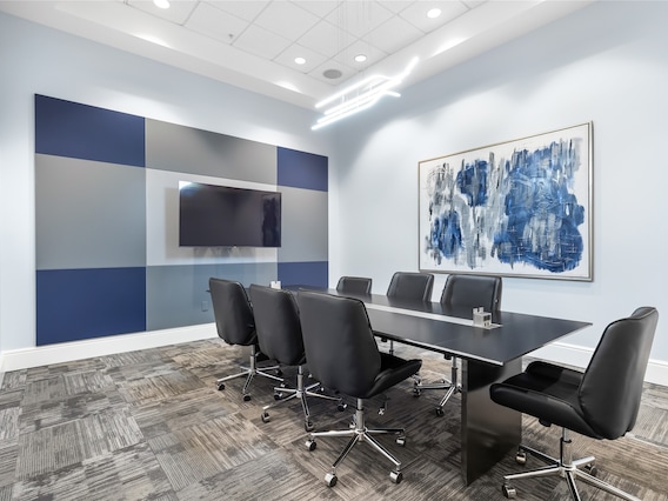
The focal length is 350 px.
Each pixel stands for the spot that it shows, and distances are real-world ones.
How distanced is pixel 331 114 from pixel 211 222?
7.46 ft

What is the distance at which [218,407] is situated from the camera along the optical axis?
2850 millimetres

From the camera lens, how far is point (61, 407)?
9.39 feet

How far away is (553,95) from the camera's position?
12.6ft

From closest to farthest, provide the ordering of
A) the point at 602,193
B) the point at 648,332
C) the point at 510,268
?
1. the point at 648,332
2. the point at 602,193
3. the point at 510,268

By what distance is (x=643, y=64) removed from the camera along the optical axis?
323 centimetres

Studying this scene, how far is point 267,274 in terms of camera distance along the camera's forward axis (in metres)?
5.72

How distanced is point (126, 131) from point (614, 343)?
5141 mm

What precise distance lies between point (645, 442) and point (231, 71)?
572cm

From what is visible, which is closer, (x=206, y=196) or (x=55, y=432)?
(x=55, y=432)

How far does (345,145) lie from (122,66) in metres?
3.52

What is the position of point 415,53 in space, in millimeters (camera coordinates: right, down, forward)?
(1101, -2647, 4716)

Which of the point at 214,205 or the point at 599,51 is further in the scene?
the point at 214,205

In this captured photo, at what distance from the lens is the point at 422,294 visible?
11.5 ft

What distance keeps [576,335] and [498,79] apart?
10.2 ft

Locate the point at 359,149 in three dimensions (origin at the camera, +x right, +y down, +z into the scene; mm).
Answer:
(448, -1767, 6185)

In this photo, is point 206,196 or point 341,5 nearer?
point 341,5

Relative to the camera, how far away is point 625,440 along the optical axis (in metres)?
2.30

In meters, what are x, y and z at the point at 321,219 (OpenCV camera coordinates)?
(-0.22, -0.57, 6.42)

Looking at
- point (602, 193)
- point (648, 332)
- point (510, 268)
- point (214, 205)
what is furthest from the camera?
point (214, 205)

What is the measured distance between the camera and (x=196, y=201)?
480 cm

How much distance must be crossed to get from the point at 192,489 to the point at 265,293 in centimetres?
120

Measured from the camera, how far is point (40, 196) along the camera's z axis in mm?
3901
